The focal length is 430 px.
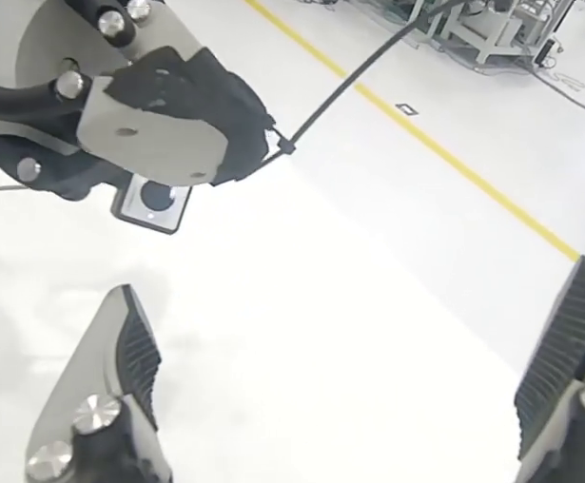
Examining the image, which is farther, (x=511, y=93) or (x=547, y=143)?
(x=511, y=93)

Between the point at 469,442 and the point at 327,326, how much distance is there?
0.515 ft

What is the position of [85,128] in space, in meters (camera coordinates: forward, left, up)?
(0.128, 0.056, 0.031)

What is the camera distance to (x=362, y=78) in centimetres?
267.5

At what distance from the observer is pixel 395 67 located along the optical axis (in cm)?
296.1

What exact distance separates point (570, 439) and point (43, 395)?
12.46 inches

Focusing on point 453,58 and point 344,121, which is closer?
point 344,121

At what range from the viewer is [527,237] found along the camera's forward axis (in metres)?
1.891

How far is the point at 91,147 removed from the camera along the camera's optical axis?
0.446 feet

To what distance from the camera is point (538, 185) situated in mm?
2289

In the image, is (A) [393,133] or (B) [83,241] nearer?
(B) [83,241]

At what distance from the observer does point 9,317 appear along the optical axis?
329 mm

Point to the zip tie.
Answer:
[346, 86]

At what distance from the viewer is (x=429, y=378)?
1.221 ft

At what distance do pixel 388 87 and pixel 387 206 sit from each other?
1.245 meters

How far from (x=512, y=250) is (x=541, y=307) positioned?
31.5 cm

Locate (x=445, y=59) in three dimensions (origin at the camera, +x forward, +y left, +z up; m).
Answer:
(3.431, -1.296, 1.507)

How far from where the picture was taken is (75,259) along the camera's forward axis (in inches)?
14.92
